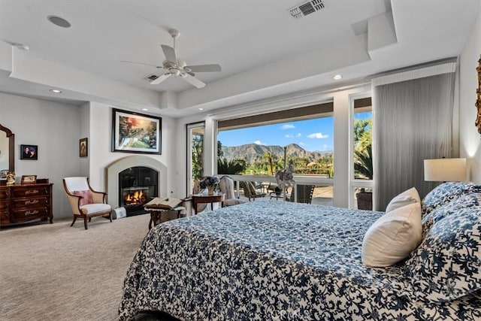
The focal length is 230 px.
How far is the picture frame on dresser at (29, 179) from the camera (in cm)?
449.2
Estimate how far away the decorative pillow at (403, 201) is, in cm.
181.2
